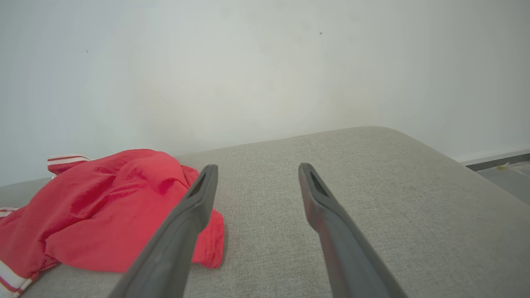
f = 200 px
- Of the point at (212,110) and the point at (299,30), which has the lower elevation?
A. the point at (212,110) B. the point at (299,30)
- A
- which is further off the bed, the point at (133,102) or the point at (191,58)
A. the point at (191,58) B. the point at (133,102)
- A
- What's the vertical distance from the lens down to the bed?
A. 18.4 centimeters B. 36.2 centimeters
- A
